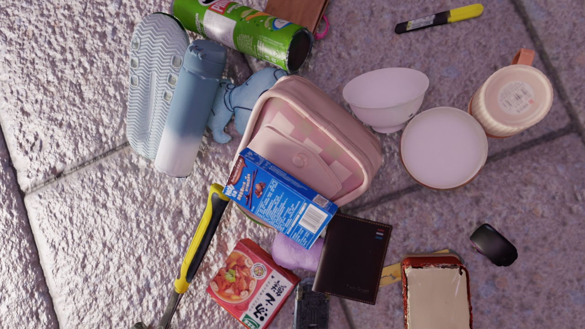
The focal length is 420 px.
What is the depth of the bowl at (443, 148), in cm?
58.9
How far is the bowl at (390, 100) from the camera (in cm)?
60.3
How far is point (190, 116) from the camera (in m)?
0.629
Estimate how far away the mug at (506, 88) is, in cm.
54.6
